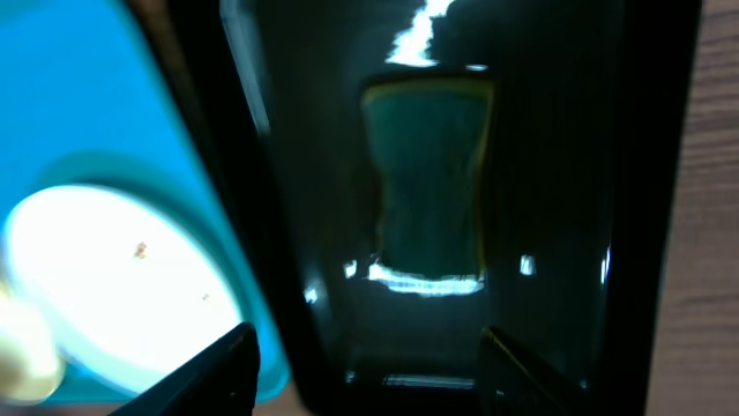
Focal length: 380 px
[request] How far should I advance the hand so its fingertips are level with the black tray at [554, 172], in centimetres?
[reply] Around 10.2cm forward.
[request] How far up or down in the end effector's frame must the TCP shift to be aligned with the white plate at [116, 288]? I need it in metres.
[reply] Go 0.108m down.
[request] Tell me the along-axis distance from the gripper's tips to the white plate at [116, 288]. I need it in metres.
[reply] The white plate at [116, 288]: 0.164m.
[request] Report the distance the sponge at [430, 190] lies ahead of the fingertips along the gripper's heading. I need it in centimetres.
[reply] The sponge at [430, 190] is 11.6cm ahead.
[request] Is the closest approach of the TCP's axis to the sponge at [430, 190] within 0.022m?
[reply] no
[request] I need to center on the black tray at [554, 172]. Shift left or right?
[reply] Hmm, right.
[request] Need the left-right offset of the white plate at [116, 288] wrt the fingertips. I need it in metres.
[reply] Roughly 0.197m left for the white plate at [116, 288].
